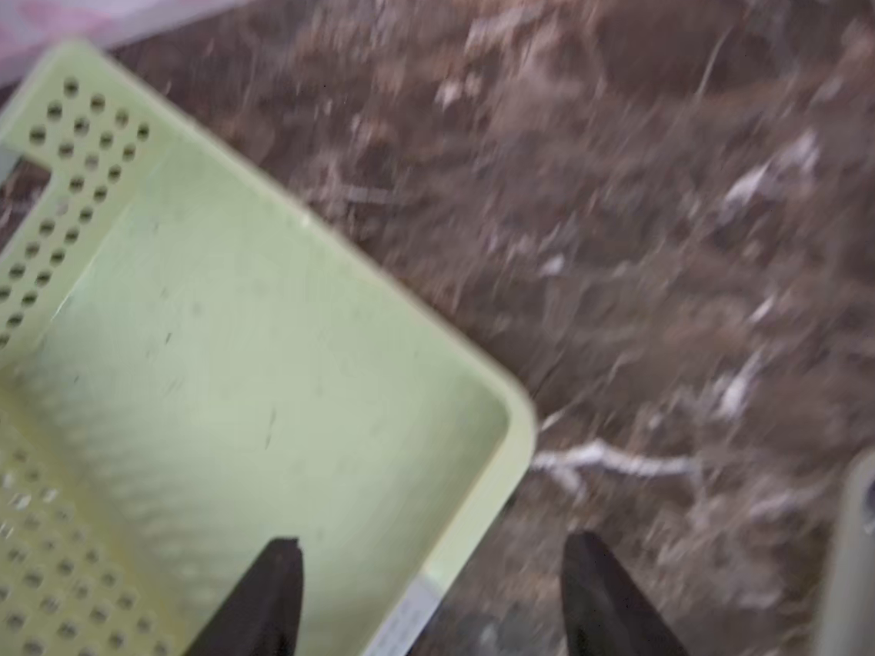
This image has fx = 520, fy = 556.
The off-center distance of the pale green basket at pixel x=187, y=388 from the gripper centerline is 140 mm to the left.
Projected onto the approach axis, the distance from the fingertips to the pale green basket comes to 176 mm.
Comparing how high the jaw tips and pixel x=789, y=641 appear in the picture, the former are higher.
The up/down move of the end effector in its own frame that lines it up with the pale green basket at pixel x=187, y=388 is 102 mm down.
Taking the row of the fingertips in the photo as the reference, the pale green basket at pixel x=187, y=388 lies above it.
